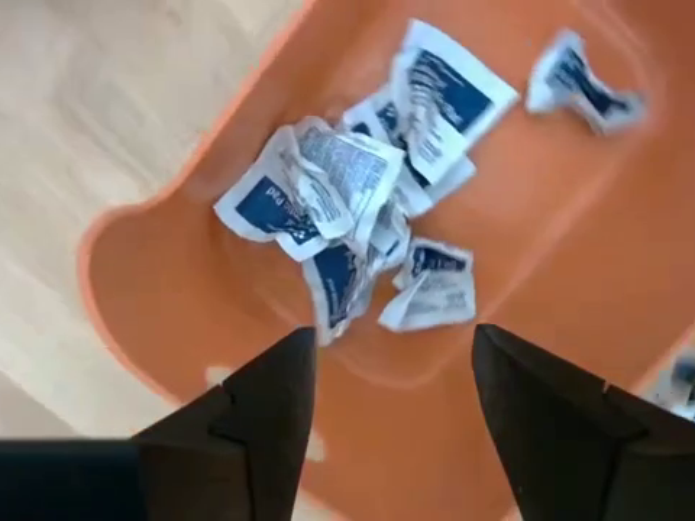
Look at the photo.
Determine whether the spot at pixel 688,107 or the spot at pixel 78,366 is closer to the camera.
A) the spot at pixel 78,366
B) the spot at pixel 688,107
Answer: B)
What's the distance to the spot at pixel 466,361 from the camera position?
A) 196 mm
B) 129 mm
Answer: A)
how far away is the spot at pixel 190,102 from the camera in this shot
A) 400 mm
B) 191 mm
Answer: B)
